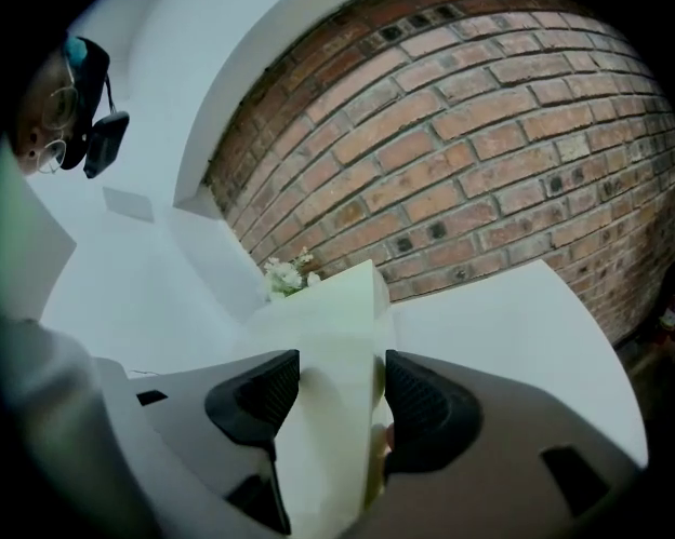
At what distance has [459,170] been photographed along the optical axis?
24.3 centimetres

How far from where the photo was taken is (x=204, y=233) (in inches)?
19.92

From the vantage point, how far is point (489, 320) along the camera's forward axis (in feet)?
0.823

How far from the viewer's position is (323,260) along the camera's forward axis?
0.475m

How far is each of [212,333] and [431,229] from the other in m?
0.706

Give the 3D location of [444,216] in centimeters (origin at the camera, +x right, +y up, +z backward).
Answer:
(22.2, 11.1, -29.7)

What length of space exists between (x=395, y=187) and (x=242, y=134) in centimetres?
46.5

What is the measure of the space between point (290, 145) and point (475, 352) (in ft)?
1.987

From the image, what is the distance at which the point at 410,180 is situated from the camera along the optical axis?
0.291 metres

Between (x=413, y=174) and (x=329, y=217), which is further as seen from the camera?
(x=329, y=217)

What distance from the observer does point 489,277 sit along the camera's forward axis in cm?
30.8

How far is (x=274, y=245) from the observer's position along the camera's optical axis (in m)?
0.526

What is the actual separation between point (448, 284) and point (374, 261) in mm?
196

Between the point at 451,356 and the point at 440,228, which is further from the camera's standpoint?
the point at 440,228

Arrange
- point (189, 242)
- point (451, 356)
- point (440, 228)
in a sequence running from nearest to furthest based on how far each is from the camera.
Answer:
1. point (451, 356)
2. point (440, 228)
3. point (189, 242)

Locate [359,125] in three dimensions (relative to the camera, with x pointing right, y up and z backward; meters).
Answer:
(0.045, 0.296, -0.271)

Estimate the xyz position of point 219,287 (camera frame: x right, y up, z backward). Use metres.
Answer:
(-0.418, -0.066, -0.508)

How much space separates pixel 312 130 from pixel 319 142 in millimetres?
36

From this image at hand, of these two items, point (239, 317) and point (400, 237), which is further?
point (239, 317)

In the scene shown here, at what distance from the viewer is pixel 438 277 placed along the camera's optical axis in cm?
36.4

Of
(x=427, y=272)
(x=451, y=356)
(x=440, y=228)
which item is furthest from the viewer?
(x=427, y=272)

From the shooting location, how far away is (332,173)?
344 mm
